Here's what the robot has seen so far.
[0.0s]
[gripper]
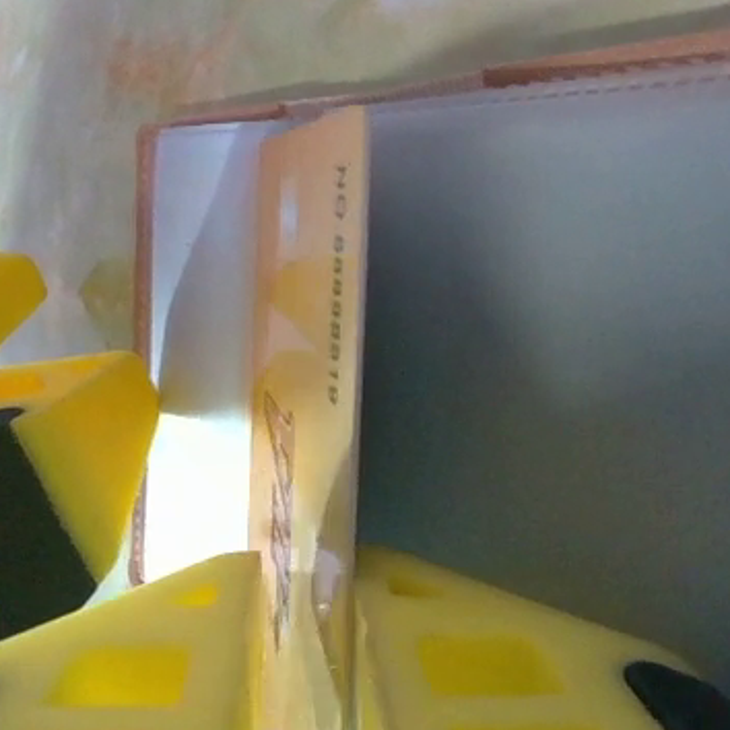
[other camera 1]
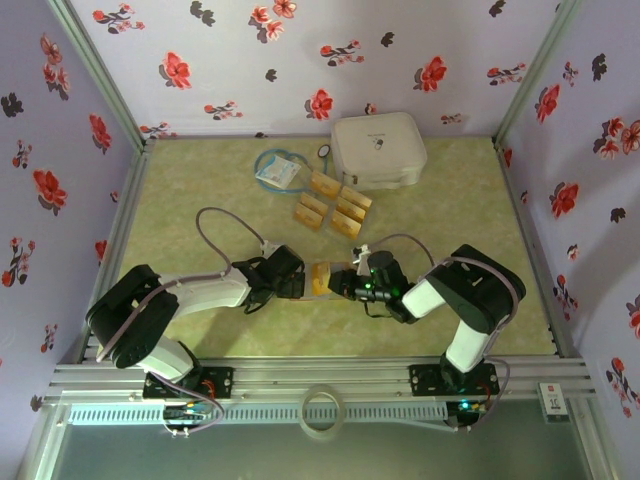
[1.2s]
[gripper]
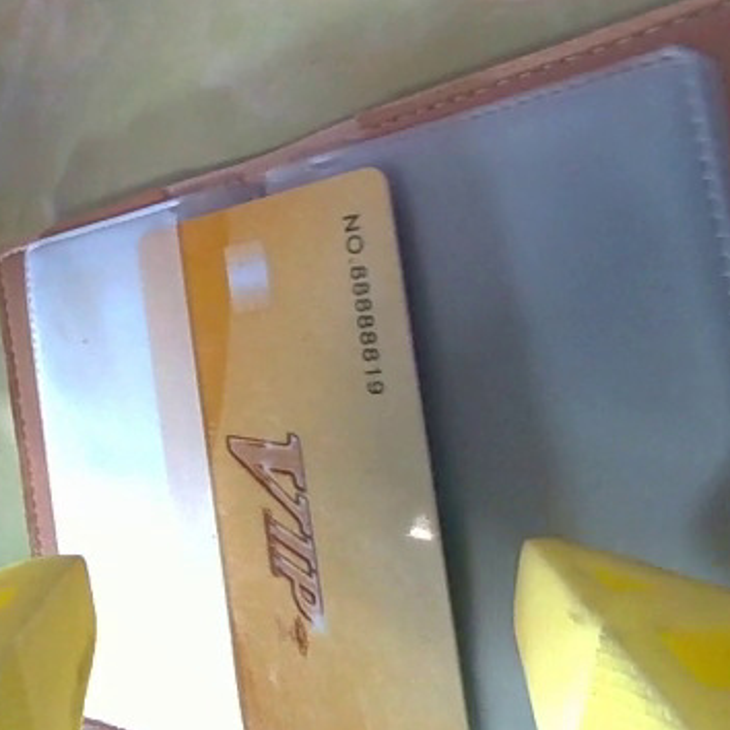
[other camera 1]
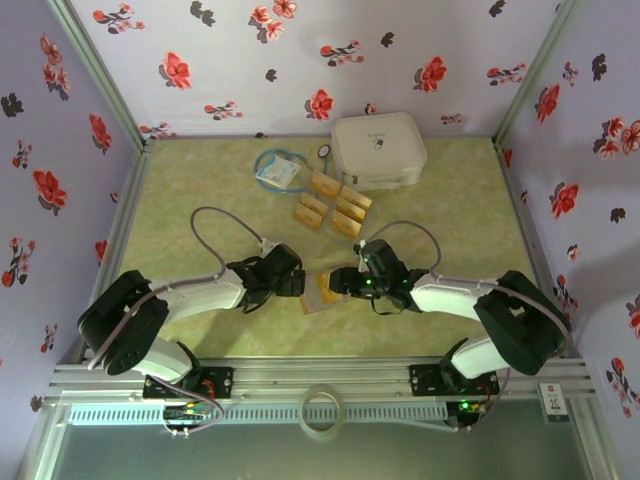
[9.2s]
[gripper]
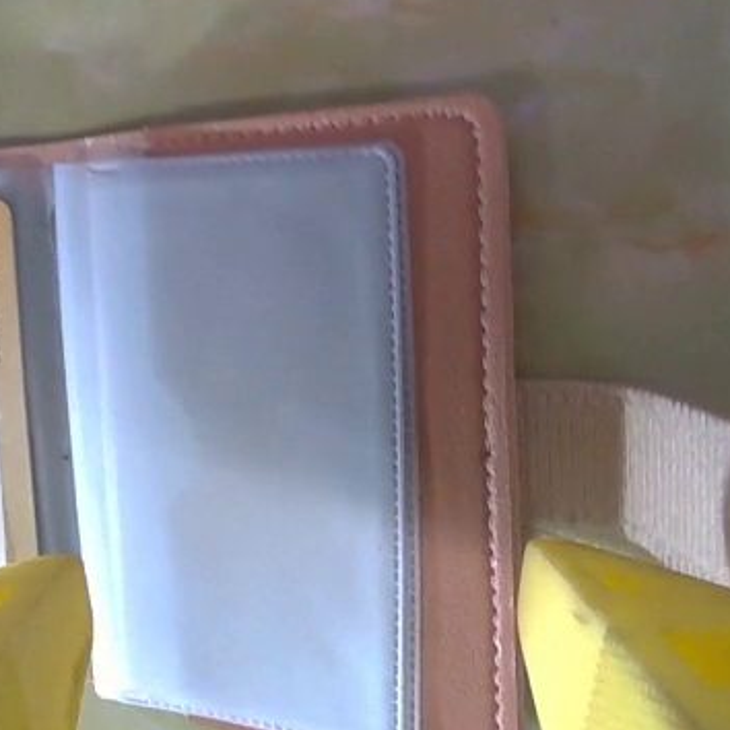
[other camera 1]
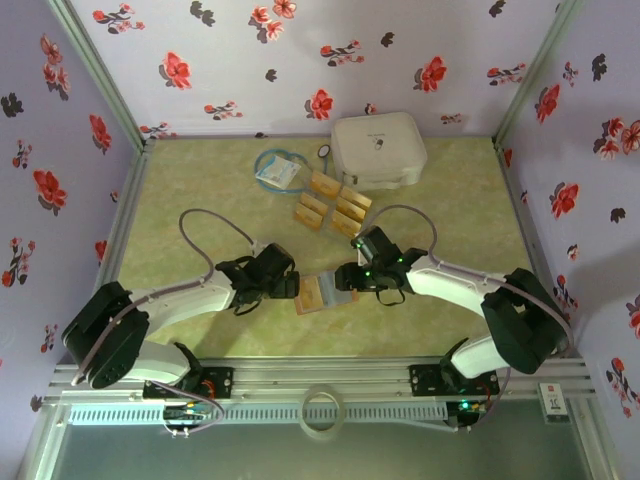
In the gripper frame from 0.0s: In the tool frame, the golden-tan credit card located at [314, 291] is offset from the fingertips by 0.1 centimetres right, 3.2 centimetres up and 1.2 centimetres forward.
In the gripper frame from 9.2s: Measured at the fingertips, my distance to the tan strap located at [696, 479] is 5.8 centimetres.
